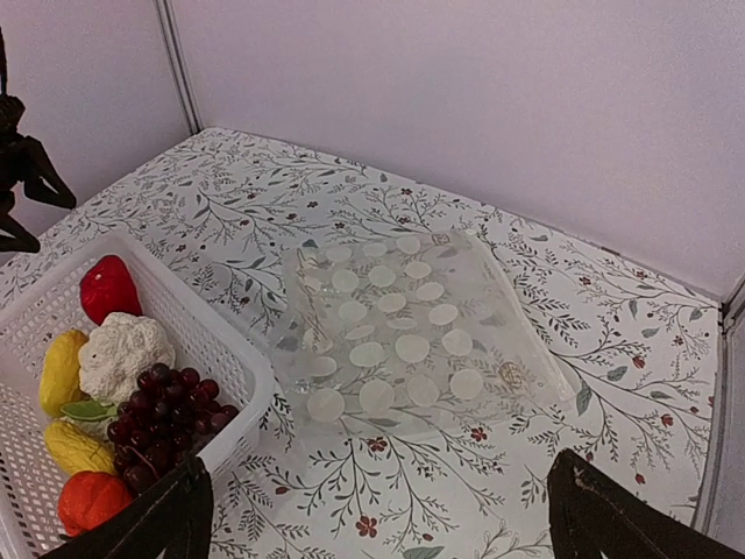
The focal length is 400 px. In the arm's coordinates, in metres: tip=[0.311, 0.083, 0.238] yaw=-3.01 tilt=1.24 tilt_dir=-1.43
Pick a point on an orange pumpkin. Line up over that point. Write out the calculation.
Orange pumpkin: at (94, 495)
Going straight down, the gripper lands at: (394, 558)
Gap right in the picture ≈ -0.222 m
Gap up in the picture ≈ 0.013 m
Picture right, in the arm's axes = (cos(yaw), sin(yaw)) = (cos(-3.01), sin(-3.01)) = (-0.991, -0.131)
Picture up, in the arm's axes = (-sin(yaw), cos(yaw)) = (0.131, -0.991)
Move = gap right × picture right + gap up × picture up = -0.222 × (-0.991, -0.131) + 0.013 × (0.131, -0.991) = (0.222, 0.016) m
New position = tip + move = (0.311, 0.083) + (0.222, 0.016) = (0.533, 0.099) m
Length of the move = √(0.222² + 0.016²) = 0.223 m
Lined up to begin with (within 0.02 m)? 0.223 ≥ 0.02, so no
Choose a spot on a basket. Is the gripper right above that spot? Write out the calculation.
Basket: at (207, 344)
Going straight down, the gripper lands at: (394, 558)
Gap right in the picture ≈ -0.153 m
Gap up in the picture ≈ 0.161 m
Picture right, in the arm's axes = (cos(yaw), sin(yaw)) = (cos(-3.01), sin(-3.01)) = (-0.991, -0.131)
Picture up, in the arm's axes = (-sin(yaw), cos(yaw)) = (0.131, -0.991)
Move = gap right × picture right + gap up × picture up = -0.153 × (-0.991, -0.131) + 0.161 × (0.131, -0.991) = (0.173, -0.140) m
New position = tip + move = (0.311, 0.083) + (0.173, -0.140) = (0.484, -0.057) m
Length of the move = √(0.173² + (-0.140)²) = 0.223 m
Lined up (within 0.02 m)? 0.223 ≥ 0.02, so no
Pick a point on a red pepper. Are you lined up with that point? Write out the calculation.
Red pepper: at (107, 285)
Going straight down, the gripper lands at: (394, 558)
Gap right in the picture ≈ -0.301 m
Gap up in the picture ≈ 0.233 m
Picture right, in the arm's axes = (cos(yaw), sin(yaw)) = (cos(-3.01), sin(-3.01)) = (-0.991, -0.131)
Picture up, in the arm's axes = (-sin(yaw), cos(yaw)) = (0.131, -0.991)
Move = gap right × picture right + gap up × picture up = -0.301 × (-0.991, -0.131) + 0.233 × (0.131, -0.991) = (0.329, -0.191) m
New position = tip + move = (0.311, 0.083) + (0.329, -0.191) = (0.640, -0.108) m
Length of the move = √(0.329² + (-0.191)²) = 0.380 m
Lined up (within 0.02 m)? 0.380 ≥ 0.02, so no
